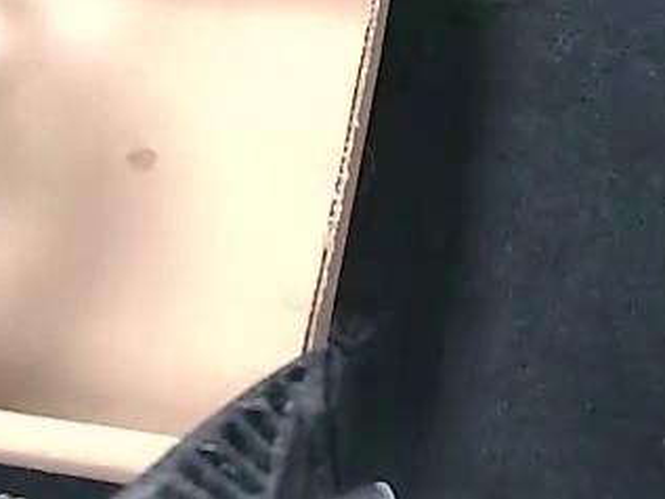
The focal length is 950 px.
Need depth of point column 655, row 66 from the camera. 23.5 centimeters.
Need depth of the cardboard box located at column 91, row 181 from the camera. 23.6 centimeters.
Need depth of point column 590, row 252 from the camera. 21.9 centimeters.
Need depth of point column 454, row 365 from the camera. 21.3 centimeters.
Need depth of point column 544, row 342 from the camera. 21.3 centimeters.
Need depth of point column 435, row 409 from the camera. 21.0 centimeters.
